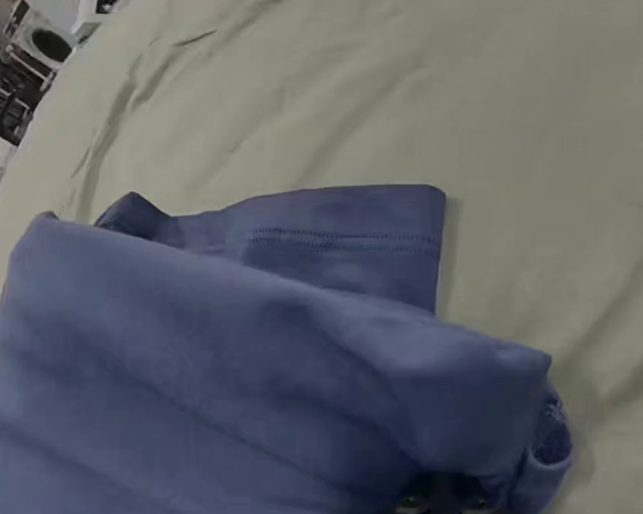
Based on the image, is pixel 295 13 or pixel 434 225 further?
pixel 295 13

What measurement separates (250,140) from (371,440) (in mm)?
135

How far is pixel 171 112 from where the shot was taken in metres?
0.26

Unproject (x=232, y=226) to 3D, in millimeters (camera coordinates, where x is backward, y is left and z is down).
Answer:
(-165, 34, -12)

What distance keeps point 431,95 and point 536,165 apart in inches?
1.84

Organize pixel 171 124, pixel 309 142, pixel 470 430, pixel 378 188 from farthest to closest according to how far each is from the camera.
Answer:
pixel 171 124, pixel 309 142, pixel 378 188, pixel 470 430

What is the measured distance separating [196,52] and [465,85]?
0.22 meters

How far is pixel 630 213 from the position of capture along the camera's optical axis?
8.5 centimetres

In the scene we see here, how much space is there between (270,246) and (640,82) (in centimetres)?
12.7

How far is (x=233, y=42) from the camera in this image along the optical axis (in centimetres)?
24.9

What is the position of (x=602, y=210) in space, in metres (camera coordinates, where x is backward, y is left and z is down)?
(-0.090, -0.068, -0.013)

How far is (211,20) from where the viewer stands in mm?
298

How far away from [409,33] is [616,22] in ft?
0.26

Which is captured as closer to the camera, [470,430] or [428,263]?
[470,430]

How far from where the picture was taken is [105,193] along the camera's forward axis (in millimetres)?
275

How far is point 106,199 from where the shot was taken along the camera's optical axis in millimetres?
270

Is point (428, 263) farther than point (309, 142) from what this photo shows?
No

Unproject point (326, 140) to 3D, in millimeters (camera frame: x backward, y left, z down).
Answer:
(-155, -1, -42)

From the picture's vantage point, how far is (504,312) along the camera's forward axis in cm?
9.8

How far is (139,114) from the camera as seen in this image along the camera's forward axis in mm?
298

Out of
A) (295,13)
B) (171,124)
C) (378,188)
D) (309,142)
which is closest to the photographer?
(378,188)

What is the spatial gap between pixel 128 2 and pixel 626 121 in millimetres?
931

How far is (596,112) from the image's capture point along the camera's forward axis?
0.321 ft
